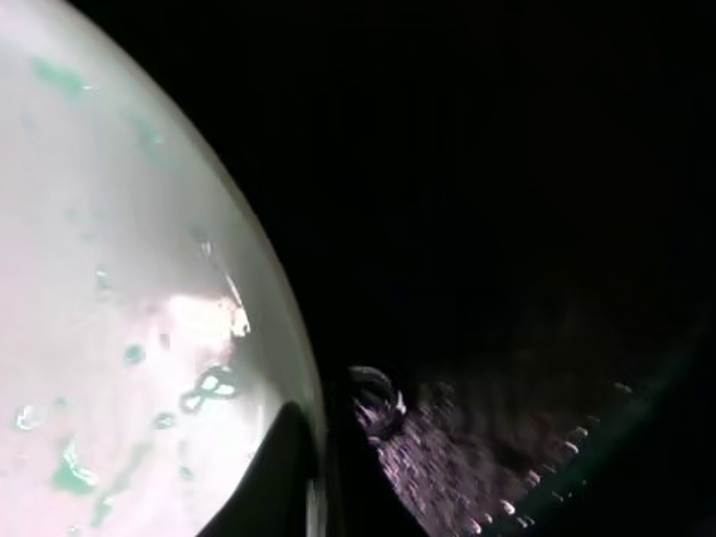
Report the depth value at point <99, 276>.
108mm
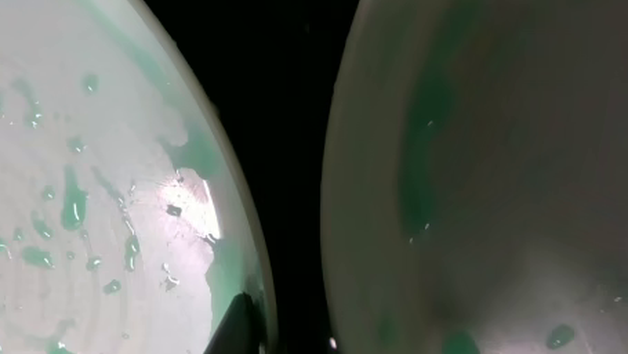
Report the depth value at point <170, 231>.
95mm
